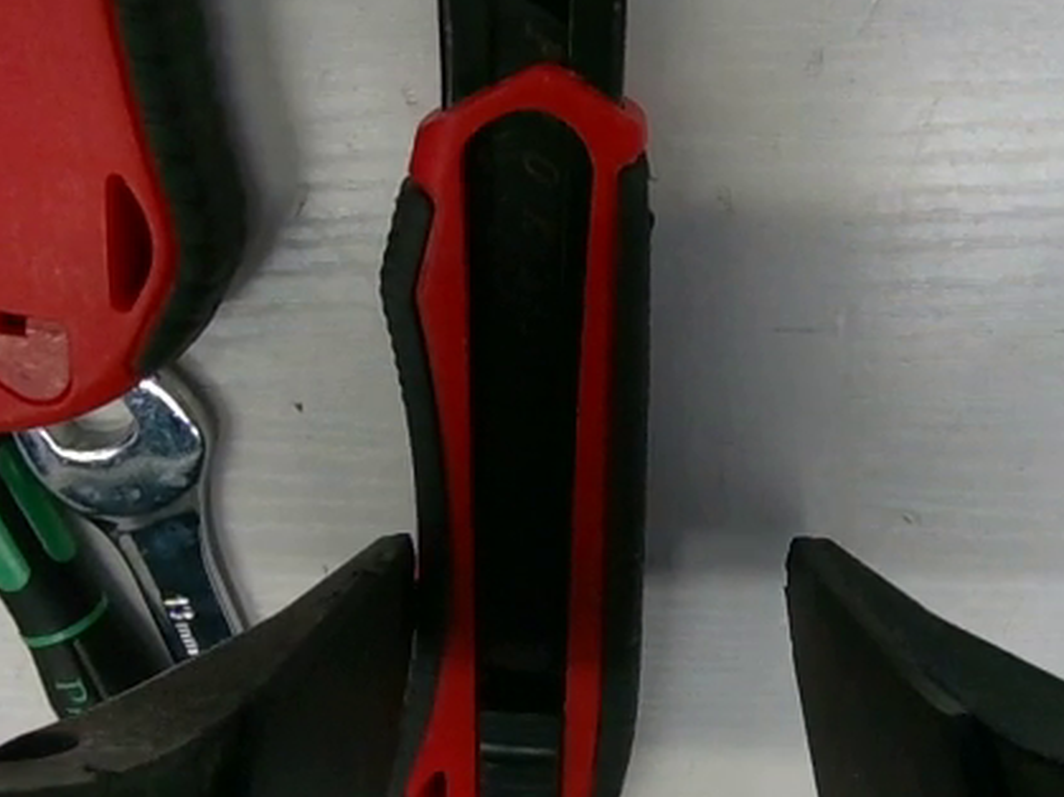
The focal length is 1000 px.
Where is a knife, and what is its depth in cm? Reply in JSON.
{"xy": [521, 483], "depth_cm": 12.7}
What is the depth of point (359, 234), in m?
0.13
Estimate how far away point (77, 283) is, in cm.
11.3
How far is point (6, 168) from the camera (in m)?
0.11
